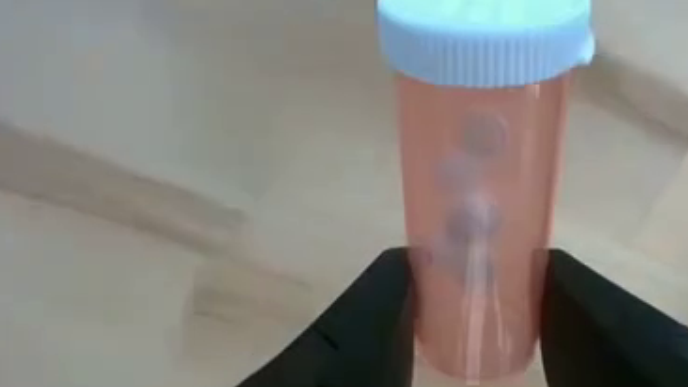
Input: Which is farther away in this picture, the white cap @ (485, 23) or the surface at (499, 297)?
Output: The surface at (499, 297)
Input: Measure how far the white cap @ (485, 23) and the surface at (499, 297) are from each other. I need it in m.
Output: 0.043 m
Input: What's the distance between the surface at (625, 348) and the pinkish medicine bottle @ (480, 201) (m)?
Output: 0.026 m
Input: Length of the straight line joining the surface at (359, 288) and the surface at (531, 260) (m)?
Output: 0.026 m
Input: What's the extra depth of the surface at (78, 124) beyond the surface at (531, 260) (m)?
Output: 0.067 m
Input: How far away does the pinkish medicine bottle @ (480, 201) sit from the point where this was shot (m)?
Output: 0.081 m
Input: From where the camera sits, does the surface at (653, 175) lie nearer than the surface at (516, 252)? (yes/no)
Output: No
Input: Roughly how far is the surface at (78, 124) from the surface at (653, 175) in the actual scene (m)?
Output: 0.143 m
